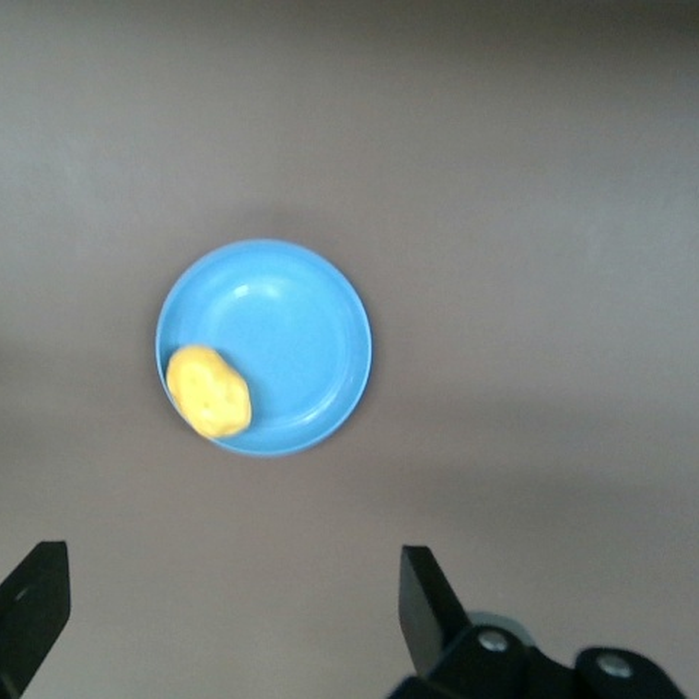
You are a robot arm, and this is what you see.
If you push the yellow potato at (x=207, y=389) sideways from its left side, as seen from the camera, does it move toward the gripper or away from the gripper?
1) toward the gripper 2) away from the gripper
1)
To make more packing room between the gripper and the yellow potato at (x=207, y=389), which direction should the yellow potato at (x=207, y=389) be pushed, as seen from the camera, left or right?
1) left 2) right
1)
